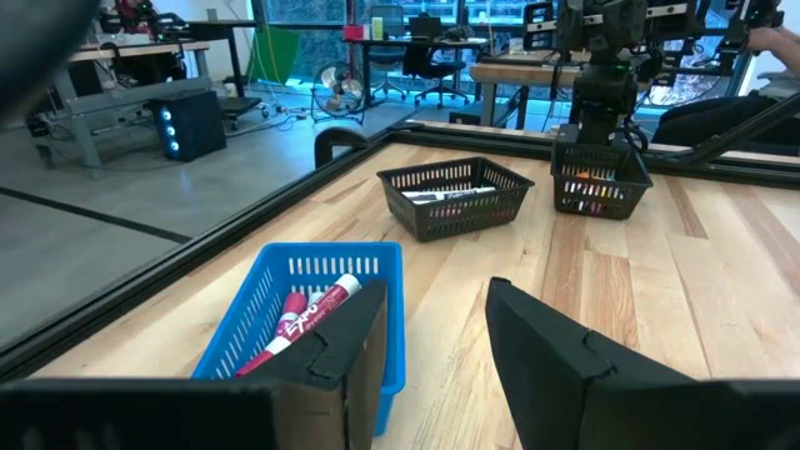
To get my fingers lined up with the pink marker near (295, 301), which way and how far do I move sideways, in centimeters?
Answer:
10 to the left
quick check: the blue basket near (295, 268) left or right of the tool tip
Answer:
left
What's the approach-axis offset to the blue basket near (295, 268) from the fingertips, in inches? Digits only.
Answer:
8
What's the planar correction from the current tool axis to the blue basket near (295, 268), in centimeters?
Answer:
10 to the left; 9 down
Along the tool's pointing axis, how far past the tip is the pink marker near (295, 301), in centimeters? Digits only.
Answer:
19
